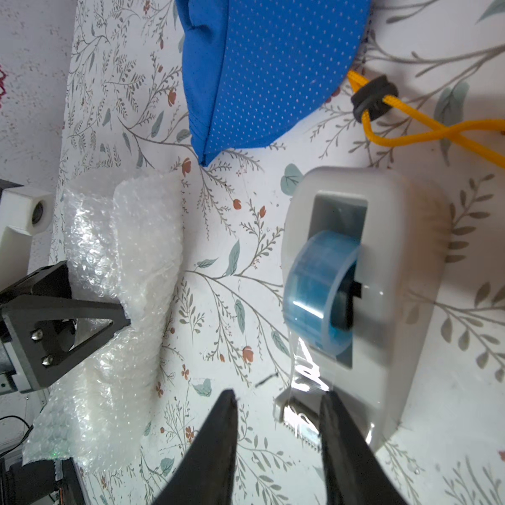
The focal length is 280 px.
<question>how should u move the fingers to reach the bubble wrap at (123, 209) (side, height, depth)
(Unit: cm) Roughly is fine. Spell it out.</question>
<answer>Ten centimetres to the left, then three centimetres up, then eleven centimetres forward</answer>
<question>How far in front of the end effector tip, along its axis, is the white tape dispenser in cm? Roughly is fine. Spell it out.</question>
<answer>Three centimetres</answer>
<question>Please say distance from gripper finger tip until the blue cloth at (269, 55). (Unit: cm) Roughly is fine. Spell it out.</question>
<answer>Seventeen centimetres</answer>
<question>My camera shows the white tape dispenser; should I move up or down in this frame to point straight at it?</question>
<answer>Up</answer>
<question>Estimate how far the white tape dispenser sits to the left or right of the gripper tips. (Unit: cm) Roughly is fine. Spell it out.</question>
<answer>Three centimetres to the right</answer>
